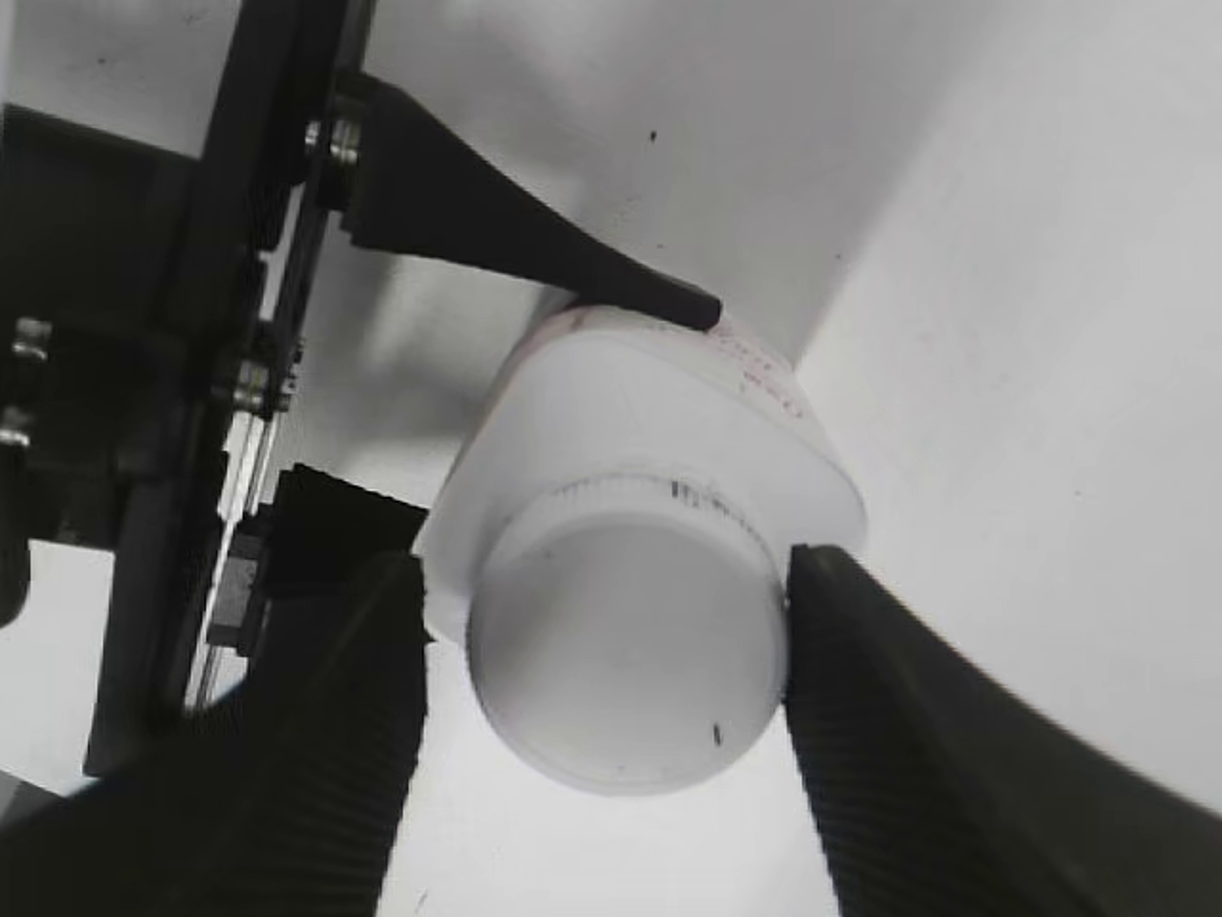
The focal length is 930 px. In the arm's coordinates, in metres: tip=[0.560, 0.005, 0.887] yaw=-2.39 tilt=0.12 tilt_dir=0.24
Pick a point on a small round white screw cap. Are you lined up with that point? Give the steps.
Small round white screw cap: pixel (629, 661)
Where the gripper would land: (606, 620)
Offset right in the image ≈ 0.004 m
Offset up in the image ≈ 0.001 m
Image right, in the arm's axes = (cos(yaw), sin(yaw)) = (cos(-2.39), sin(-2.39)) = (-0.731, -0.683)
Image up, in the arm's axes = (-sin(yaw), cos(yaw)) = (0.683, -0.731)
Move = offset right × image right + offset up × image up = 0.004 × (-0.731, -0.683) + 0.001 × (0.683, -0.731) = (-0.002, -0.003) m
Goal = tip + move = (0.560, 0.005) + (-0.002, -0.003) = (0.558, 0.002) m
Length of the move = √((-0.002)² + (-0.003)²) = 0.004 m
Lined up (within 0.02 m)? 0.004 < 0.02, so yes
